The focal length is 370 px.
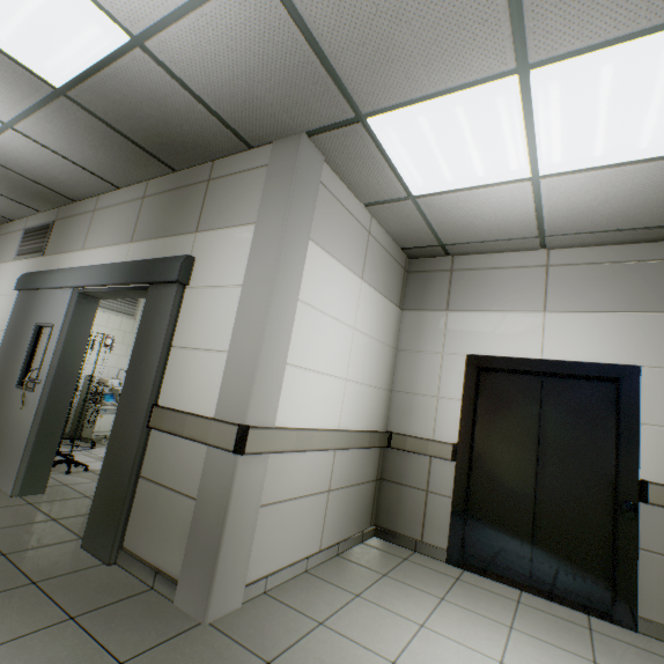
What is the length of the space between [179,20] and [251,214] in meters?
1.17

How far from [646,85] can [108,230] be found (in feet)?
15.3

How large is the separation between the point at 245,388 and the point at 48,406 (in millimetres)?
2776

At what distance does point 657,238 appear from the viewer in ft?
10.8

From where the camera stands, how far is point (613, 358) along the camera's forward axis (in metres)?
3.32

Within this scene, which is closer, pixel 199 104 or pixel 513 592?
pixel 199 104

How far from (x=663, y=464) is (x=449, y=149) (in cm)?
308

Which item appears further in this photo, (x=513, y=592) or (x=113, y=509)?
(x=513, y=592)

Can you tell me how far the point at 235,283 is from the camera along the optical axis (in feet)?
9.18

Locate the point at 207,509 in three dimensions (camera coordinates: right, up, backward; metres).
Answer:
(-0.79, -1.13, -2.38)

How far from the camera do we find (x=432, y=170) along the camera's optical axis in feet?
9.61

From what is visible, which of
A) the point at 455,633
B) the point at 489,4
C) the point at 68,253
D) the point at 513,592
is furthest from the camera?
the point at 68,253

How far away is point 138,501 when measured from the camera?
279cm

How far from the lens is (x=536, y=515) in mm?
3436

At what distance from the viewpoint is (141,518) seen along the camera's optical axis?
2.72 metres

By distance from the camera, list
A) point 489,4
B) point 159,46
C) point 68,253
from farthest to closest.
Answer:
point 68,253 → point 159,46 → point 489,4

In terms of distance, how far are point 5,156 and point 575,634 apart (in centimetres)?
663

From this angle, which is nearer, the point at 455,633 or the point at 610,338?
the point at 455,633

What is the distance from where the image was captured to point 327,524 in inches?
130

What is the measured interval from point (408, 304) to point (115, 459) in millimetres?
3361

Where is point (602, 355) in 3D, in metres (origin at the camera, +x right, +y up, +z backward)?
(2.52, -0.22, -3.37)

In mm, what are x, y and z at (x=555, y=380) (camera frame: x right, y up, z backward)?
(2238, -479, -3616)

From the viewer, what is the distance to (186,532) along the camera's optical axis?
96.8 inches
